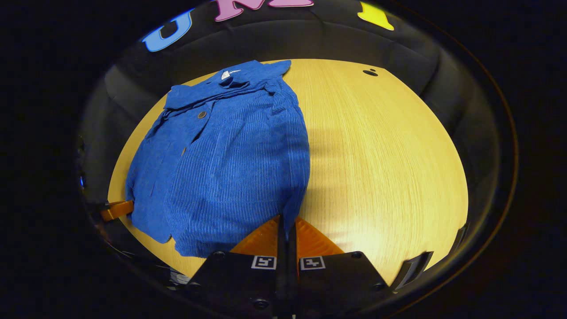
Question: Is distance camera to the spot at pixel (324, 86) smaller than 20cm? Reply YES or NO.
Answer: NO.

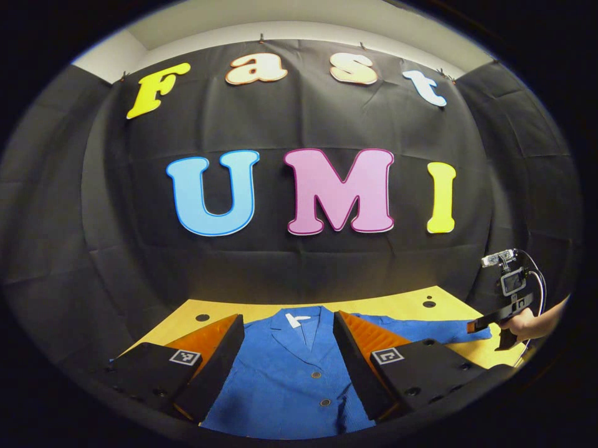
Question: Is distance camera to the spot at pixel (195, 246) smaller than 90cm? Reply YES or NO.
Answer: YES.

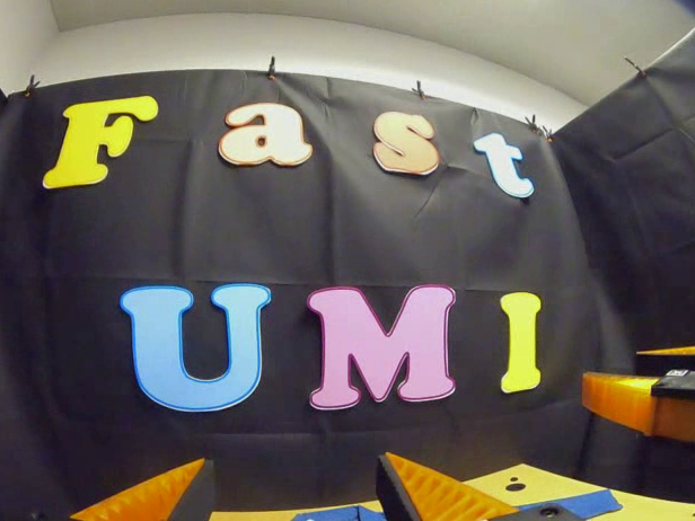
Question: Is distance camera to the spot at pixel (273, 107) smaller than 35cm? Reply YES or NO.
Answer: NO.

